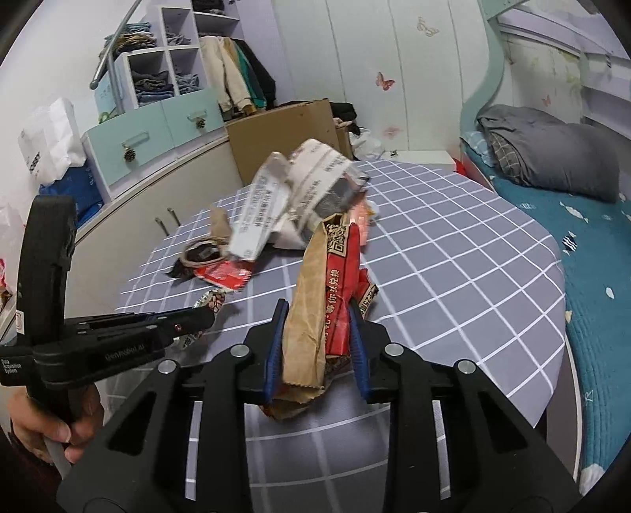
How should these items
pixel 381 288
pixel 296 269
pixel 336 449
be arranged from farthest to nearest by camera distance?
pixel 296 269
pixel 381 288
pixel 336 449

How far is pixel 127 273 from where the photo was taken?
63.7 cm

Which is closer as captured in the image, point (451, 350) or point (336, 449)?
point (336, 449)

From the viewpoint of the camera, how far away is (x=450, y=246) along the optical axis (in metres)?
0.220

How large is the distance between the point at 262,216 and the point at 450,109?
160.0cm

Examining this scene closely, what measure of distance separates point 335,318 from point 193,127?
47.30 inches

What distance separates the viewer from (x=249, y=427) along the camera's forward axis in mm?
120

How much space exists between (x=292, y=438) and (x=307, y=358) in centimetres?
7.5

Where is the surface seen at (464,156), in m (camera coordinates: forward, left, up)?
(1.311, -0.970, 0.572)

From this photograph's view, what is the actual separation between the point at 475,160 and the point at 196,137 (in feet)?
4.934

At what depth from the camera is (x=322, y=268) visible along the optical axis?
0.127 metres

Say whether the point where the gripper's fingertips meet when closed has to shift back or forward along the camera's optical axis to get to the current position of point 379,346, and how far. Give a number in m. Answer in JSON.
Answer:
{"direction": "back", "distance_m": 0.046}

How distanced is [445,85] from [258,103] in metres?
1.164

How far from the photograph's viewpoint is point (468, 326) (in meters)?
0.146

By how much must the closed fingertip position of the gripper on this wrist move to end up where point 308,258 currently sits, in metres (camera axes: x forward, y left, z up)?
(0.005, 0.006, 0.028)

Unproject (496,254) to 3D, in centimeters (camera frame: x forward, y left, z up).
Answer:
(19.3, -17.8, -1.1)

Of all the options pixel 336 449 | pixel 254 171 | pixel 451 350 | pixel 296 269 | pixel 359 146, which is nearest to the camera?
pixel 336 449

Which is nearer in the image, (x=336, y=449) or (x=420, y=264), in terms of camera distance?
(x=336, y=449)

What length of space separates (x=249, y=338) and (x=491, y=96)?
1785 millimetres

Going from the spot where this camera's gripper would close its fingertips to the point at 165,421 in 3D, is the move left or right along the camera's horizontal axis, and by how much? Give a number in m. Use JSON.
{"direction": "left", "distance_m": 0.042}

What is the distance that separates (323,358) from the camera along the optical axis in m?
0.094

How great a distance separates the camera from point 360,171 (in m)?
0.249

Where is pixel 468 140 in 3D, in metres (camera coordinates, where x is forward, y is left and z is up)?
(1.221, -0.961, 0.651)

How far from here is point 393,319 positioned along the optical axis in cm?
17.1

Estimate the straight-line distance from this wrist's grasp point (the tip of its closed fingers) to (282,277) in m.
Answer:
0.116

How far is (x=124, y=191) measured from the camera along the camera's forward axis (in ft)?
2.271
